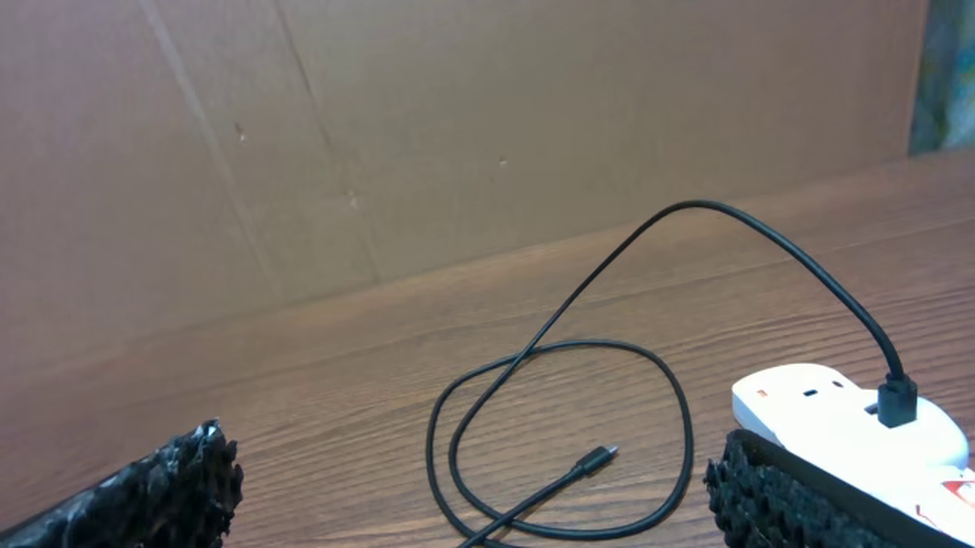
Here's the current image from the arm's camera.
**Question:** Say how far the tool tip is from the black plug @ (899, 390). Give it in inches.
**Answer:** The black plug @ (899, 390) is 8.2 in away.

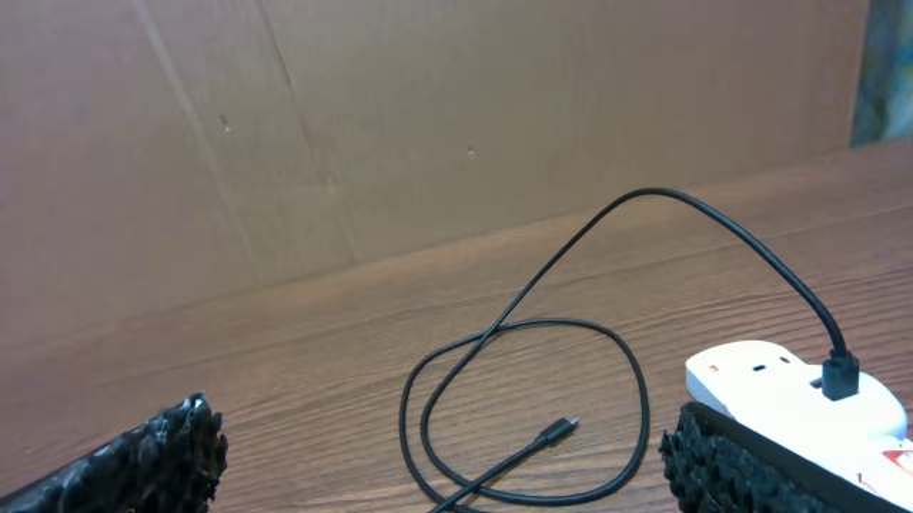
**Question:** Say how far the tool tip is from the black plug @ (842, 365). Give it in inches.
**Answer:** The black plug @ (842, 365) is 8.2 in away.

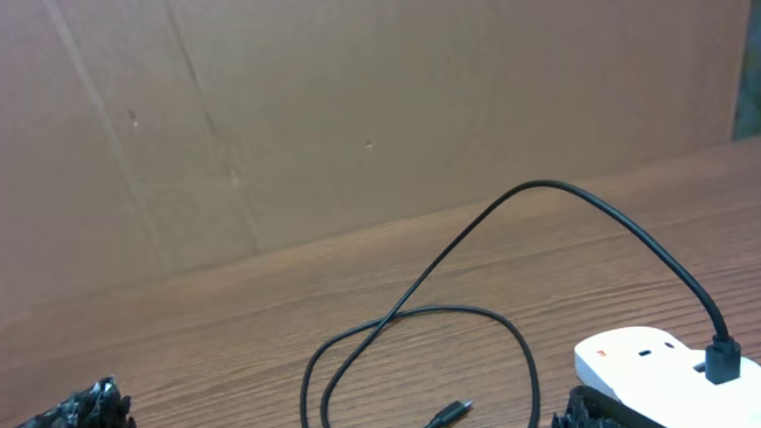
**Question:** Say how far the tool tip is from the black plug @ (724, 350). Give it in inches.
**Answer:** The black plug @ (724, 350) is 8.2 in away.

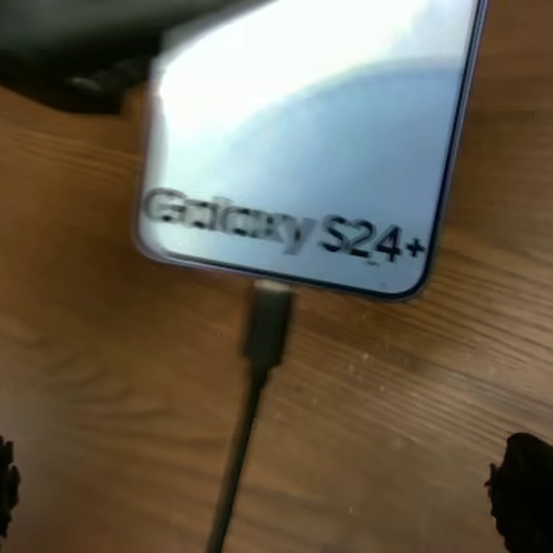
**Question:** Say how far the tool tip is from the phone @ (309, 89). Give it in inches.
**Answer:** The phone @ (309, 89) is 3.2 in away.

